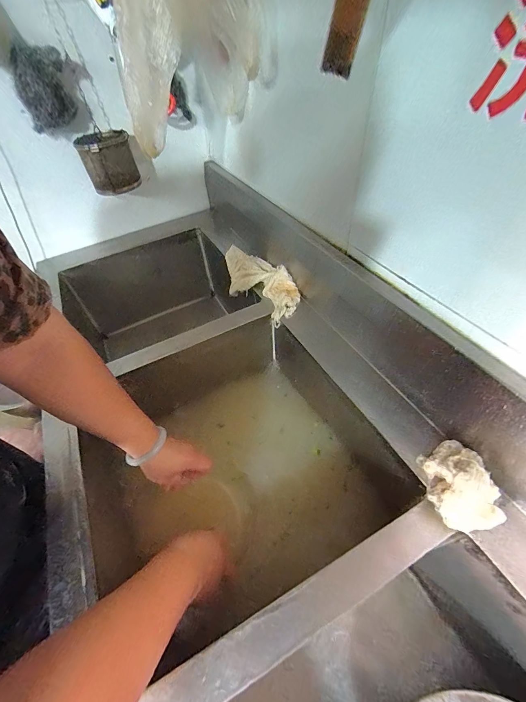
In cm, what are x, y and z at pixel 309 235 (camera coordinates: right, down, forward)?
(8.2, -20.5, 54.1)

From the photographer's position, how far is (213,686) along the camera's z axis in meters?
0.268

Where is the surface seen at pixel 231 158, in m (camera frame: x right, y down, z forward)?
(-0.081, -0.480, 0.756)

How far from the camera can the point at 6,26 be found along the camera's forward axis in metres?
0.535

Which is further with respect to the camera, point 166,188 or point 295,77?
point 166,188

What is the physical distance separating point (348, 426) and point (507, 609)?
0.281 meters

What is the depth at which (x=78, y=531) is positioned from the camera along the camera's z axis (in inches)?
14.08

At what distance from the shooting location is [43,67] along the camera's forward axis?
1.885 feet

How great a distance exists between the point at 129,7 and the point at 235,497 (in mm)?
761

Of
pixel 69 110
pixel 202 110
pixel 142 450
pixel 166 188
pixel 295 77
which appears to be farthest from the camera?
pixel 166 188

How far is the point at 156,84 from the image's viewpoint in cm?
46.4

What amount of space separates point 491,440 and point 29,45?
3.259 feet

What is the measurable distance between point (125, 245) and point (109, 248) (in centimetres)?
4.4

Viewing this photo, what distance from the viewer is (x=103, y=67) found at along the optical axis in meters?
0.618

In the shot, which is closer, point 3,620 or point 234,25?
point 3,620

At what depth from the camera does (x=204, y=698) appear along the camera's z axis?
264mm

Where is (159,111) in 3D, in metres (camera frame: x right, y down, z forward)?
(-0.168, -0.383, 0.482)

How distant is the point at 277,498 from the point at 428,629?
0.288m

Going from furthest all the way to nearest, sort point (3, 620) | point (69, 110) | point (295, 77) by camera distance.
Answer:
point (69, 110), point (295, 77), point (3, 620)

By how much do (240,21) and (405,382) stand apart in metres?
0.586

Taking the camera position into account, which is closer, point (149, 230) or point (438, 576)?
point (438, 576)

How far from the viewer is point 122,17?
1.377 feet

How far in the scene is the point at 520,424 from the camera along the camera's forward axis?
12.31 inches
